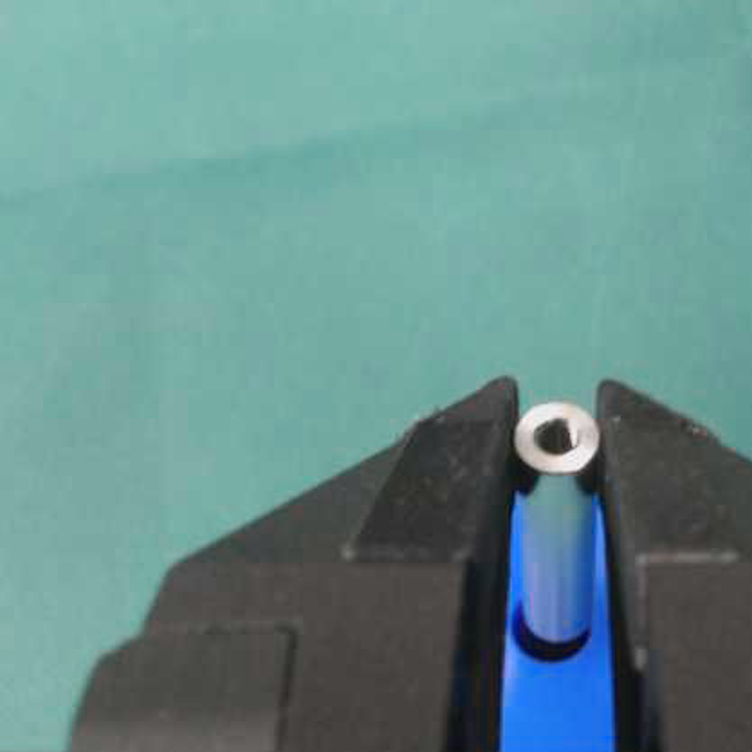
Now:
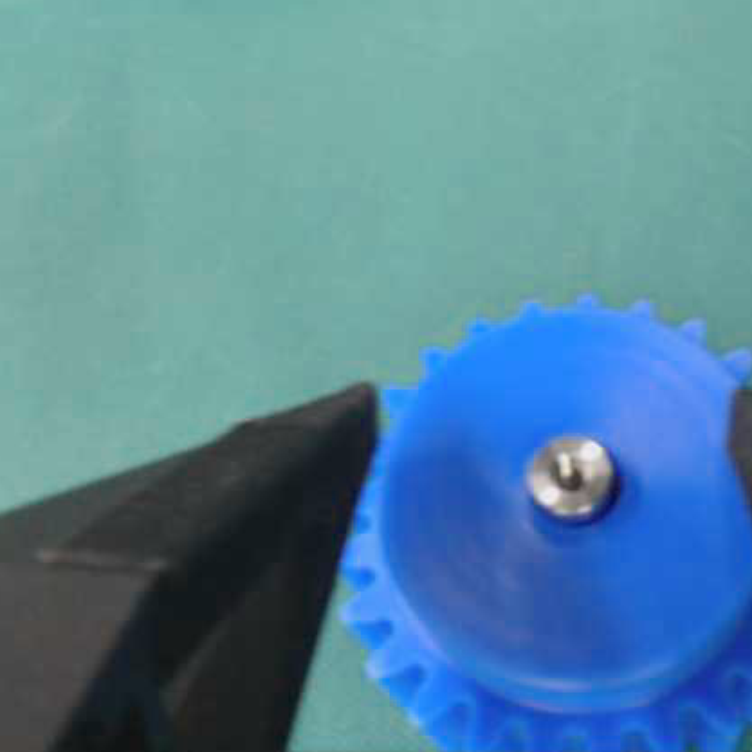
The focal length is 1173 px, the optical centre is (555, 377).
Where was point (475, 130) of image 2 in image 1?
[458, 302]
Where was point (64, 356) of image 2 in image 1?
[87, 515]
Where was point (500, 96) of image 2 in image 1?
[481, 270]
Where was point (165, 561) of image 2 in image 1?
on the gripper
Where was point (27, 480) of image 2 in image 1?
[53, 632]
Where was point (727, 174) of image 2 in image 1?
[685, 341]
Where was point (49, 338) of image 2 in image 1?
[74, 498]
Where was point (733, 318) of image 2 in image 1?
hidden
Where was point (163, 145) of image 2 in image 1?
[177, 318]
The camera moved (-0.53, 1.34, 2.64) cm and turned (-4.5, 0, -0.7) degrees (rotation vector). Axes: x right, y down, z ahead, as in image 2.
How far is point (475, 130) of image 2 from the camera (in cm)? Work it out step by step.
Match in image 1: (458, 302)
Lens distortion: small
With the camera's turn undone = (458, 302) rotated by (4.5, 0, 0.7) degrees = (459, 208)
Parallax in y = 208 - 130 = 78 px
Pixels from centre = 208 - 377 = -169 px
Depth = (focal length * move down - pixels from centre * move ahead) / parallax = (1173 * 1.34 - (-169) * 2.64) / 78 = (1571.82 - (-446.16)) / 78 = 2017.98 / 78 = 25.9 cm
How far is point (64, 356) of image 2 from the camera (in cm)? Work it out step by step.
Match in image 1: (87, 515)
Lens distortion: small
With the camera's turn undone = (87, 515) rotated by (4.5, 0, 0.7) degrees = (89, 417)
Parallax in y = 417 - 356 = 61 px
Pixels from centre = 417 - 377 = 40 px
Depth = (focal length * move down - pixels from centre * move ahead) / parallax = (1173 * 1.34 - 40 * 2.64) / 61 = (1571.82 - 105.6) / 61 = 1466.22 / 61 = 24.0 cm
